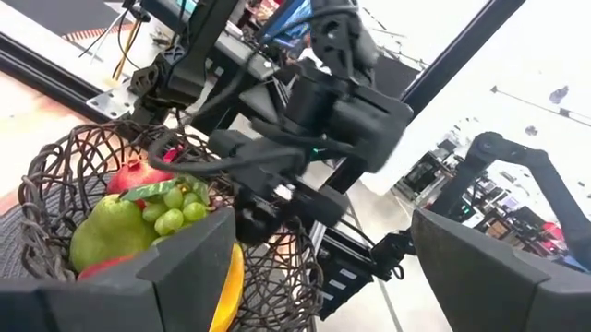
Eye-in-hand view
Operator: Am I, at my fingertips, closer than 21 inches to the pear at (114, 235)? Write 1 for yes and 0 for no.
Robot: 1
Operator: The distance from the gripper fingertips to the basket at (77, 183) is what? Report lengths in inches. Number only.
Robot: 14.4
